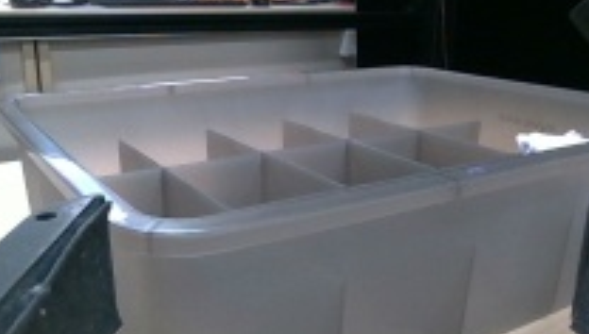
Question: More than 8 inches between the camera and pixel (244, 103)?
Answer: yes

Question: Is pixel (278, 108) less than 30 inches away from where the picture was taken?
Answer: yes

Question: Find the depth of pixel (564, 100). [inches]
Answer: 14.7 inches

